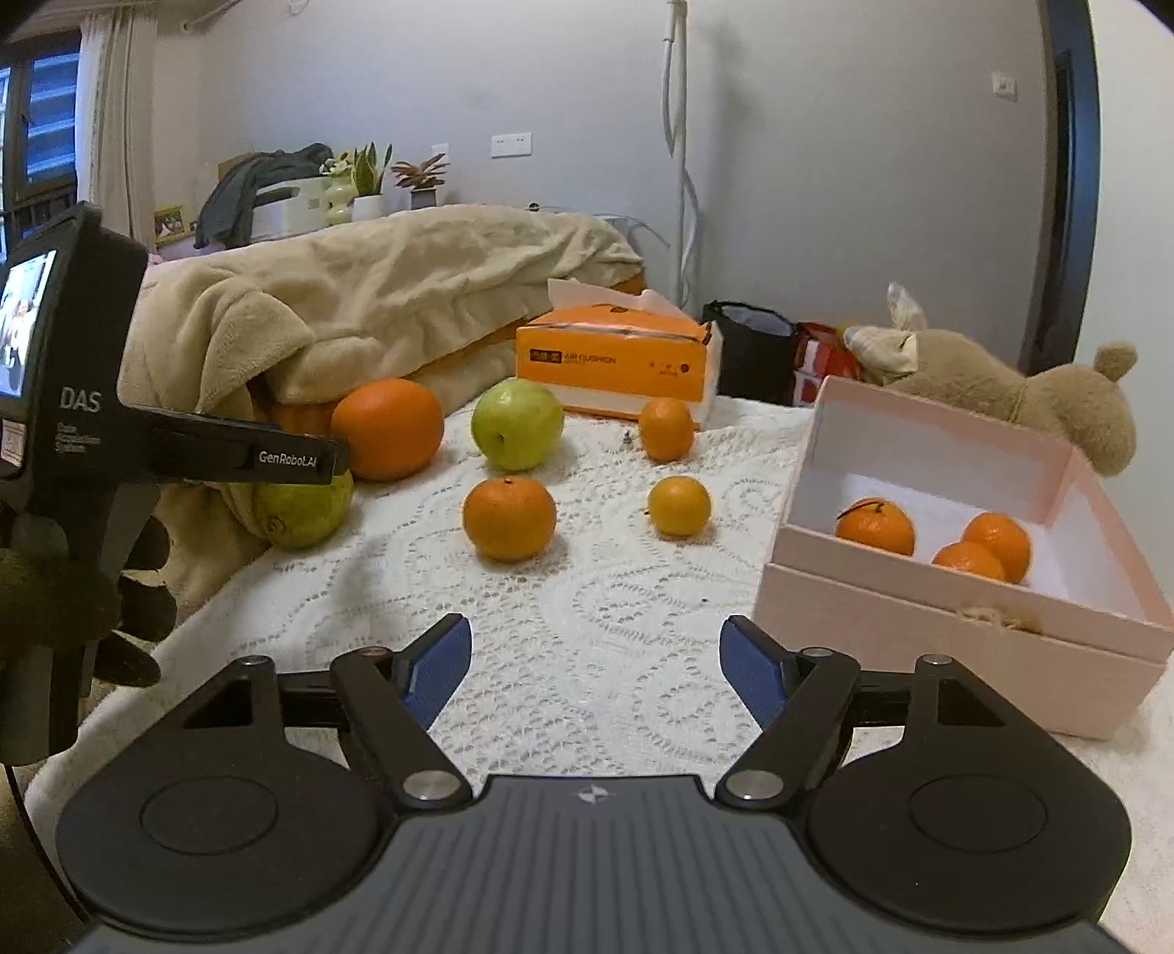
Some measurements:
If tape were laid horizontally from the left edge of the picture, which would it reach using less tape, the small yellow-orange fruit at (679, 505) or the plush toy? the small yellow-orange fruit
After mirroring the image top-to-bottom, is the plush toy on the right or left side? right
Does the pink box at (918, 632) come after or before the image centre in a left-to-right scan? after
Suppose a fan blew on the pink box at (918, 632) from the side that faces the centre of the picture. Which way would it get pushed, left or right? right
